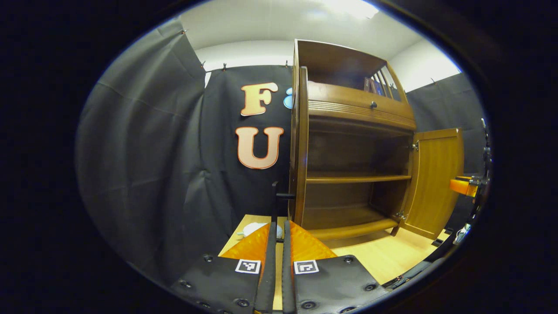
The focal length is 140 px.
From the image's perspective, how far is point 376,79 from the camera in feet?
1.999

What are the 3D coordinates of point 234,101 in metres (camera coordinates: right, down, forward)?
(-0.323, -0.482, 0.903)

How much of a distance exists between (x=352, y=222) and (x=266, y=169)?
0.635 metres

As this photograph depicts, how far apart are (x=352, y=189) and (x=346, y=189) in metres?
0.048

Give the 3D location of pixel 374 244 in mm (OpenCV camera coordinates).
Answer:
(438, 443, 404)

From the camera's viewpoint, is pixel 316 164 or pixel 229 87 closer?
pixel 316 164

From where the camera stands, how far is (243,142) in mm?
894

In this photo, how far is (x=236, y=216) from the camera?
37.88 inches

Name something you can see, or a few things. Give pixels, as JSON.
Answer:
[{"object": "tabletop", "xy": [383, 257]}]

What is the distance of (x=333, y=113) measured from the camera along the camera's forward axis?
400 mm

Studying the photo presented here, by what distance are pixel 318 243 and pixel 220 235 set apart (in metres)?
1.068

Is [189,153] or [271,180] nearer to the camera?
[189,153]

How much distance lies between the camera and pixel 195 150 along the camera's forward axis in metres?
0.777

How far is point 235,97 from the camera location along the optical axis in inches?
35.52

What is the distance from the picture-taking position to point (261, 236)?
10.2cm

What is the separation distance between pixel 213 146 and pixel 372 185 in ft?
3.630

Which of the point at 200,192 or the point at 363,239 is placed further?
the point at 200,192

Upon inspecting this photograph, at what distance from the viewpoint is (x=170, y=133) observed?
1.850 ft
